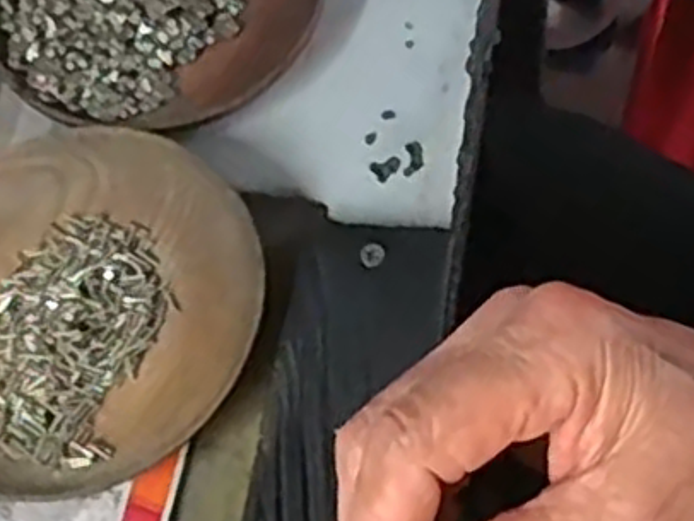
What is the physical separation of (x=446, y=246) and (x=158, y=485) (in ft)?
0.366

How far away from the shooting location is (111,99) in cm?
35.1

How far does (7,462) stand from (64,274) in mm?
58

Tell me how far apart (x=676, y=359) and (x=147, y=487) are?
0.164 meters

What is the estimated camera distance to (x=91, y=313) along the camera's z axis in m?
0.320

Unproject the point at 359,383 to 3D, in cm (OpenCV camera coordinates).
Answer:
(0.4, 3.6, 29.6)

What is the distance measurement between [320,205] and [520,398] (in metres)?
0.151

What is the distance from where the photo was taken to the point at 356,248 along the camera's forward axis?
31.9 centimetres

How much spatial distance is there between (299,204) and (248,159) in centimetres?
2.4

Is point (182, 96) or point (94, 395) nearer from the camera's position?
point (94, 395)

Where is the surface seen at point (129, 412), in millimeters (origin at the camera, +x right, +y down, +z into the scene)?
(-63, 45, 308)

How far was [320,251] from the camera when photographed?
320mm

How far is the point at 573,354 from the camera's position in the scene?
0.204 m

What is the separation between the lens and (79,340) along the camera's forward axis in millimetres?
316

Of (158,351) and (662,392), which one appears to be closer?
(662,392)

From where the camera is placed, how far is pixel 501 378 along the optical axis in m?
0.202

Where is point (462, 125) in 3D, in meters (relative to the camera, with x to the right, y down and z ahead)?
(0.039, -0.046, 0.342)

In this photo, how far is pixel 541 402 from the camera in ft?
0.664

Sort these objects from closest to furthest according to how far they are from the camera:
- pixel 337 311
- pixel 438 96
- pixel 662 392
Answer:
pixel 662 392 → pixel 337 311 → pixel 438 96

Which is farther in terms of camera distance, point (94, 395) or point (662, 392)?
point (94, 395)

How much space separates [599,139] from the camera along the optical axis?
52.9 centimetres

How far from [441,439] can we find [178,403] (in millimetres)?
125

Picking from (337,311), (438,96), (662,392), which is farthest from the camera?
(438,96)
